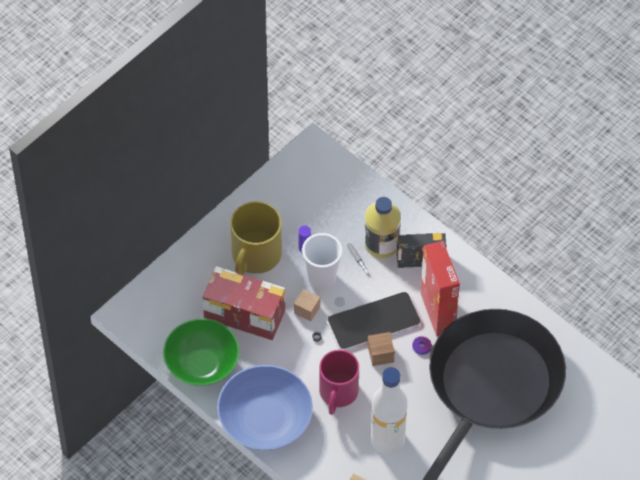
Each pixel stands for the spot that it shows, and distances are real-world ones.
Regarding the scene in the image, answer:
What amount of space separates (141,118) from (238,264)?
1.019ft

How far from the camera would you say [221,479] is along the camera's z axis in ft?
17.748

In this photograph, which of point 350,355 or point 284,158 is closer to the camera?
point 350,355

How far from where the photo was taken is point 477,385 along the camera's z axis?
469.7cm

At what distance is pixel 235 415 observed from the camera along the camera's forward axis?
4660 mm

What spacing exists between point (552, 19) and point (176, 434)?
132.9 cm

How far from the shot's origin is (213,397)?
468.8 centimetres

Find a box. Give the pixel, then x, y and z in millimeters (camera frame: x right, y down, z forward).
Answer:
[415,247], at (170, 13, 4769)

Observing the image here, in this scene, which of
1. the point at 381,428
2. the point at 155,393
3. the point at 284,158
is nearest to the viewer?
the point at 381,428

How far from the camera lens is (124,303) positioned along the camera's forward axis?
15.705 feet

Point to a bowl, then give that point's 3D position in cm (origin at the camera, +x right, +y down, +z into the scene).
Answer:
[265,407], at (-9.5, 29.3, 467.3)

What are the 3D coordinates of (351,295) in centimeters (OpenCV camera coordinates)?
(5.7, 10.0, 479.7)

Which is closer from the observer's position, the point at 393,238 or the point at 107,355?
the point at 393,238

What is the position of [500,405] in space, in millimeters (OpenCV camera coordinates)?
(316, 289, 4677)

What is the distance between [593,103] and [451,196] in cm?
40.2

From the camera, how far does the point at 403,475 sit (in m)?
4.609

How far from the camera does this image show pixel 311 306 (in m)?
4.744

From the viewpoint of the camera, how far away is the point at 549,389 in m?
4.689

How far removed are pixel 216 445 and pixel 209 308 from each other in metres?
0.779
